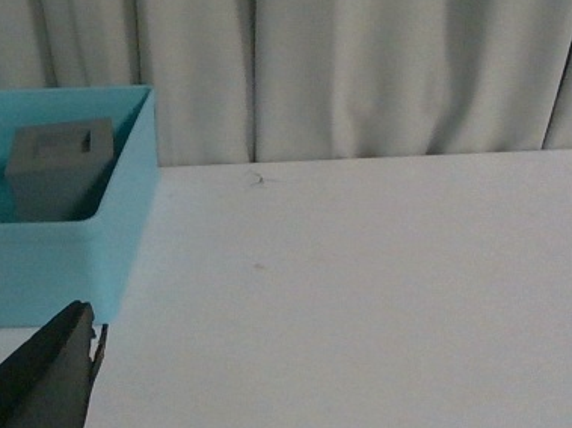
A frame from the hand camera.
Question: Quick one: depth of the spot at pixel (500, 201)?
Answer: Around 60.1 centimeters.

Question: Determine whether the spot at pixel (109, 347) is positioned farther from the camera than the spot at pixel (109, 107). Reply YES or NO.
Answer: NO.

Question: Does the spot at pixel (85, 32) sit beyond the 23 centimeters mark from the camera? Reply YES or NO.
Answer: YES.

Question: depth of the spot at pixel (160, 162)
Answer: Around 64.9 centimeters.

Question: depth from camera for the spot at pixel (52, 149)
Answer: Around 52.0 centimeters.

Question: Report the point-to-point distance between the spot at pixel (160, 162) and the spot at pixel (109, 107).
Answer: Around 8.9 centimeters.

